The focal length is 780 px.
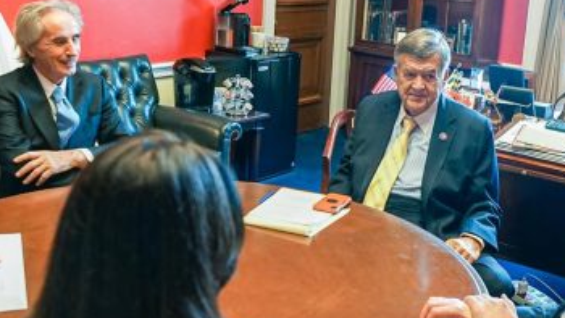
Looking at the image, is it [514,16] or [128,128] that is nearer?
[128,128]

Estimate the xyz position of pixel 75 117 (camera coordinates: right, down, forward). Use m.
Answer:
(-0.78, -0.16, 2.88)

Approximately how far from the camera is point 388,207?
2.69 meters

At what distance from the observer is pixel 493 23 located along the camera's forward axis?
577 cm

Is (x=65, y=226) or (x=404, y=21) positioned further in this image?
(x=404, y=21)

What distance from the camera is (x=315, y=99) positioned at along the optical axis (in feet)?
21.3

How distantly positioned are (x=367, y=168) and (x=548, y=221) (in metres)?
1.39

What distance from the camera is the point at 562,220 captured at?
370cm

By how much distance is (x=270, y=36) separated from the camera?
539 centimetres

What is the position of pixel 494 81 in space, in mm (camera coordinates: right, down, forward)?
(1120, -412, 4207)

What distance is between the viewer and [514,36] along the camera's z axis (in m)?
5.85

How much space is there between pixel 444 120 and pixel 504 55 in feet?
11.6

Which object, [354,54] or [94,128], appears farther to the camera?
[354,54]

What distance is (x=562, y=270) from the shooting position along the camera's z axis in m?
3.76

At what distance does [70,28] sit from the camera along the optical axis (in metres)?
2.73

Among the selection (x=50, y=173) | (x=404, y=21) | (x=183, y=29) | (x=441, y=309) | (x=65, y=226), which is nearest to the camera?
(x=65, y=226)

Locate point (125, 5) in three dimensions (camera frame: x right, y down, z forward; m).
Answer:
(-0.96, -0.94, 4.69)

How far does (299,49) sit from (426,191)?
380 centimetres

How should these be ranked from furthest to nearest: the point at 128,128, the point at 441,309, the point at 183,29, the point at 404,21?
1. the point at 404,21
2. the point at 183,29
3. the point at 128,128
4. the point at 441,309

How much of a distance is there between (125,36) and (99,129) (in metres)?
1.80

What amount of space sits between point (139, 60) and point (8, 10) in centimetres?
79

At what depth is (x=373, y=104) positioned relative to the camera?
110 inches

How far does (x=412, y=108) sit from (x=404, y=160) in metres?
0.18
